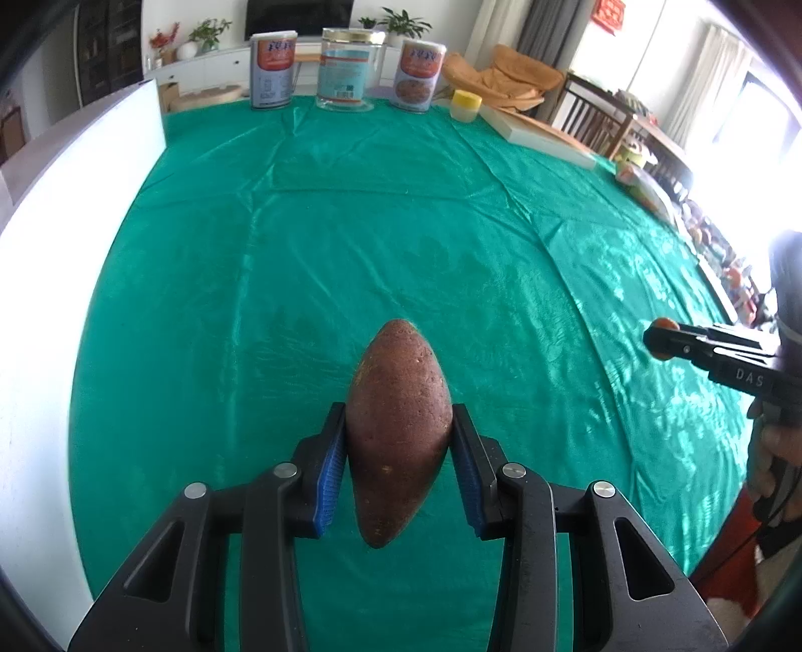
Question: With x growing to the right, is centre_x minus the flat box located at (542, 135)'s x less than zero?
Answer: yes

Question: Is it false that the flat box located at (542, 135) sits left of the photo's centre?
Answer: yes

